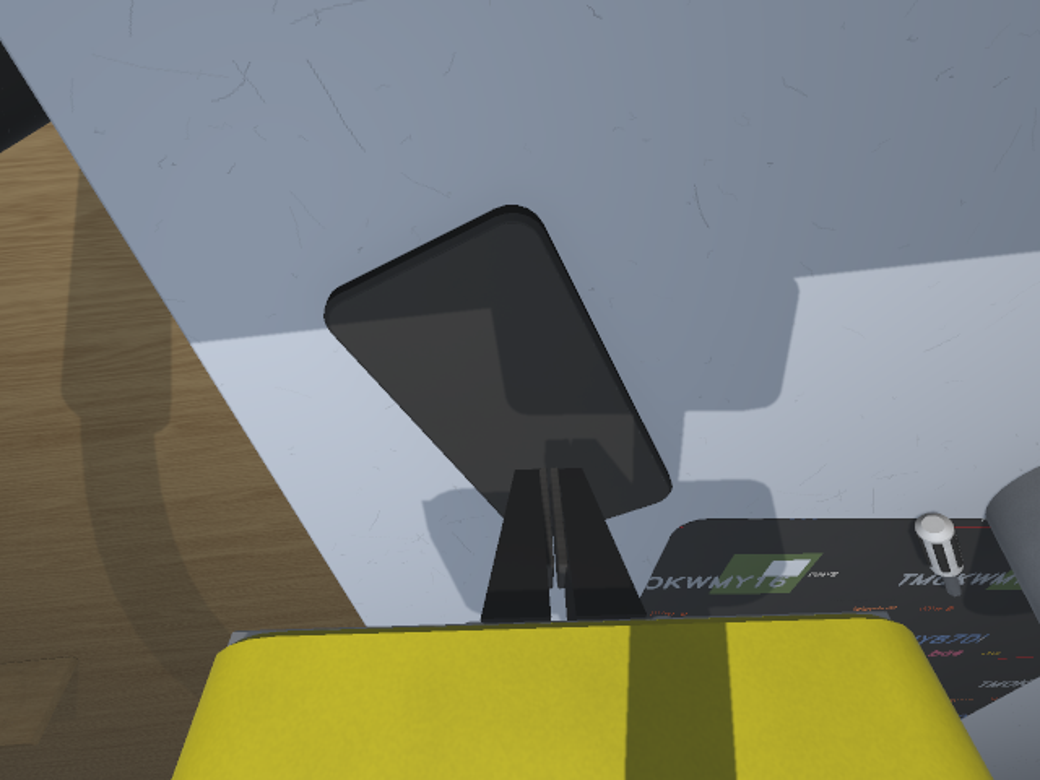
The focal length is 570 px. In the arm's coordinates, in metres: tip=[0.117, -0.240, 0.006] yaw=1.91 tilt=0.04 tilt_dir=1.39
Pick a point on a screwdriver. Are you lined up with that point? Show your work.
Screwdriver: pixel (941, 548)
Going straight down, the gripper lands at: (533, 361)
Offset right in the image ≈ 0.196 m
Offset up in the image ≈ -0.119 m
Image right, in the arm's axes = (cos(yaw), sin(yaw)) = (cos(1.91), sin(1.91)) = (-0.333, 0.943)
Image up, in the arm's axes = (-sin(yaw), cos(yaw)) = (-0.943, -0.333)
Move = offset right · image right + offset up · image up = 0.196 · (-0.333, 0.943) + (-0.119) · (-0.943, -0.333) = (0.047, 0.224) m
Target = tip + move = (0.117, -0.240) + (0.047, 0.224) = (0.164, -0.016) m
Length of the move = √(0.047² + 0.224²) = 0.229 m
Lined up (within 0.02 m)? 0.229 ≥ 0.02, so no
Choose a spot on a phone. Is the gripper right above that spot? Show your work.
Phone: pixel (499, 361)
Going straight down, the gripper lands at: (533, 361)
Offset right in the image ≈ -0.011 m
Offset up in the image ≈ 0.001 m
Image right, in the arm's axes = (cos(yaw), sin(yaw)) = (cos(1.91), sin(1.91)) = (-0.333, 0.943)
Image up, in the arm's axes = (-sin(yaw), cos(yaw)) = (-0.943, -0.333)
Move = offset right · image right + offset up · image up = -0.011 · (-0.333, 0.943) + 0.001 · (-0.943, -0.333) = (0.003, -0.011) m
Target = tip + move = (0.117, -0.240) + (0.003, -0.011) = (0.120, -0.251) m
Length of the move = √(0.003² + (-0.011)²) = 0.011 m
Lined up (within 0.02 m)? 0.011 < 0.02, so yes
